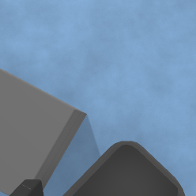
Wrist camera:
[INFO] distant one of the box seen at (4,129), point (61,77): point (61,77)
[INFO] measured distance point (157,145) to the box seen at (4,129): 17.8 centimeters
[INFO] point (112,5) depth: 40.2 centimeters
[INFO] estimated 3D distance, point (51,195) to point (112,5): 26.5 centimeters
[INFO] point (19,65) depth estimate: 41.3 centimeters
